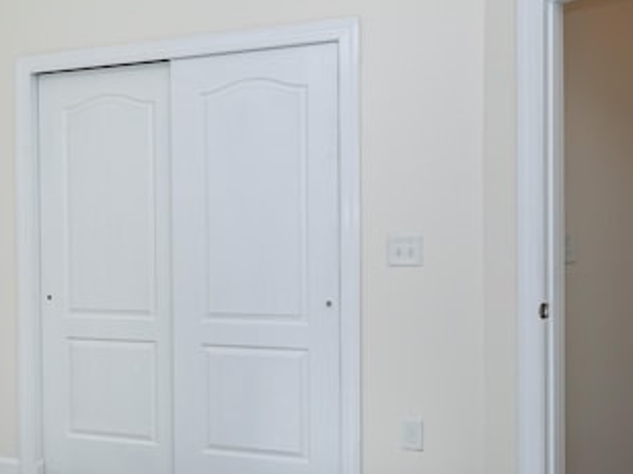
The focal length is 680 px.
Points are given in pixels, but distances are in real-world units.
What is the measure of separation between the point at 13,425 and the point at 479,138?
102 inches

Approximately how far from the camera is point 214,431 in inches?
121

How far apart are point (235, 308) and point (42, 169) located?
4.03 feet

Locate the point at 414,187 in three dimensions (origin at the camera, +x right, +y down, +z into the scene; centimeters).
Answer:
(39, -20, 285)

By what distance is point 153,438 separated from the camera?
3.16m

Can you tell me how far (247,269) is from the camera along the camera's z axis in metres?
3.01

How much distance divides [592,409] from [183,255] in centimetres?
195

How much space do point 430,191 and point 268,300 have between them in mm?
835

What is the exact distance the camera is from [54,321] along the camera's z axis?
3246 mm

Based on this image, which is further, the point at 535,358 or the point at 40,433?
the point at 40,433

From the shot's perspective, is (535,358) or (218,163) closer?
(535,358)

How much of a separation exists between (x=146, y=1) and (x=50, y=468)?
7.71ft

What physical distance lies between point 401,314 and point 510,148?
0.78 meters

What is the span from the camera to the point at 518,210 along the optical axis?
2.61 metres

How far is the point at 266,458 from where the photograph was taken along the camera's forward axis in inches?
119

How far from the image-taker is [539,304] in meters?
2.56

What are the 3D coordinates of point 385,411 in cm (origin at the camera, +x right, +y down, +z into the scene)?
(28, 74, 288)

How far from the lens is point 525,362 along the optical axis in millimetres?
2583

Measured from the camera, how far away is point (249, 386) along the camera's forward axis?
3.03m

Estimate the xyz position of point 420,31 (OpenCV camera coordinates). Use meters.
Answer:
(0.41, -0.83, 2.85)

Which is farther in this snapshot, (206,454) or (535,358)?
(206,454)
